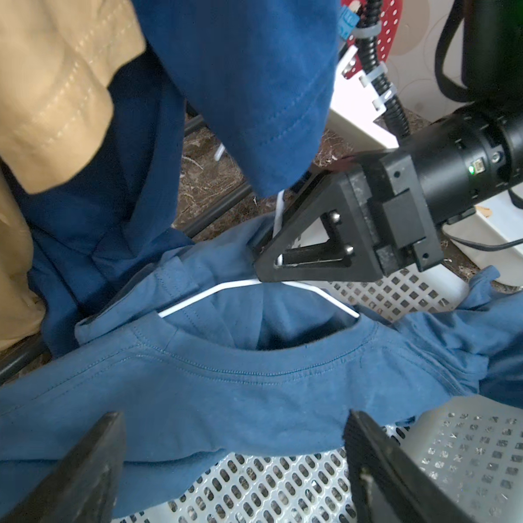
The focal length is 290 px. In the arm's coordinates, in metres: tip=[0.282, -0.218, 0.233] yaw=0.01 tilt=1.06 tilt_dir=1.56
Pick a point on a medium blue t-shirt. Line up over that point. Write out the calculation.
Medium blue t-shirt: at (227, 385)
Spot straight below the gripper: (229, 451)
Offset right in the picture ~ -0.002 m
Offset up in the picture ~ 0.038 m
Picture right, in the arm's axes = (cos(yaw), sin(yaw)) = (cos(0.01), sin(0.01)) = (1.000, 0.010)
Picture up, in the arm's axes = (-sin(yaw), cos(yaw)) = (-0.010, 1.000)
Move = offset right * picture right + offset up * picture up = -0.002 * (1.000, 0.010) + 0.038 * (-0.010, 1.000) = (-0.002, 0.038) m
Target = tip + move = (0.282, -0.218) + (-0.002, 0.038) = (0.280, -0.180) m
Length of the move = sqrt((-0.002)**2 + 0.038**2) = 0.038 m
Lined up already (within 0.02 m)? 0.038 >= 0.02, so no
